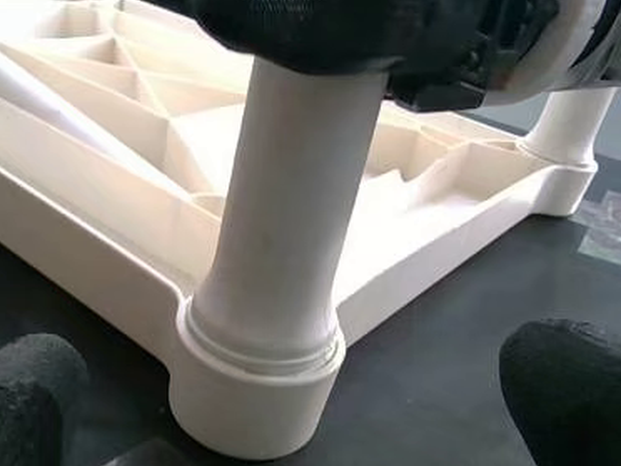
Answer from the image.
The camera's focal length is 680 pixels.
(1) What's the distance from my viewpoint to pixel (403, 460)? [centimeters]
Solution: 25.1 cm.
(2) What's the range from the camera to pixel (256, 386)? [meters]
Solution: About 0.218 m.
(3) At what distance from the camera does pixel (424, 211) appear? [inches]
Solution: Looks like 18.2 in.
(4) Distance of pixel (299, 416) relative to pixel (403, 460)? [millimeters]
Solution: Estimated: 48 mm.
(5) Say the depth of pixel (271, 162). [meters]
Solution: The depth is 0.191 m.
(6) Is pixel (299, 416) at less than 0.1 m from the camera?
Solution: no
